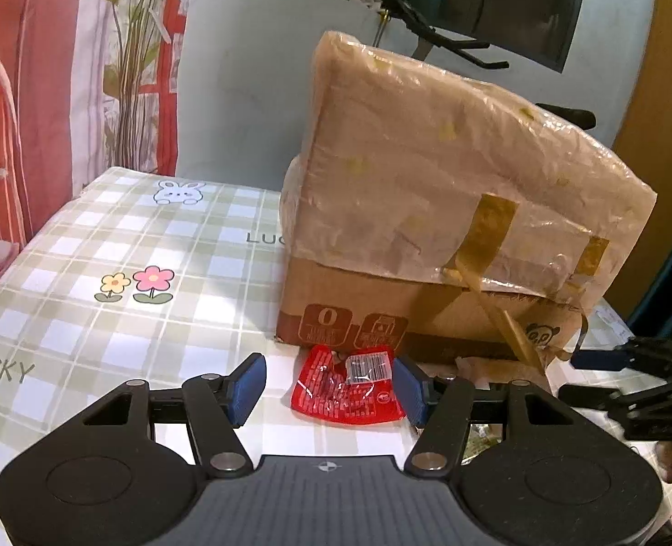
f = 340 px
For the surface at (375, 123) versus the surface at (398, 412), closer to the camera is the surface at (375, 123).
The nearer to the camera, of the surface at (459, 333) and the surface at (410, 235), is the surface at (410, 235).
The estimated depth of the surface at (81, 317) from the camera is 230 millimeters.
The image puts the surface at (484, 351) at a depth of 281 millimeters.
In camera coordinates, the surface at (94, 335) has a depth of 222 millimeters.
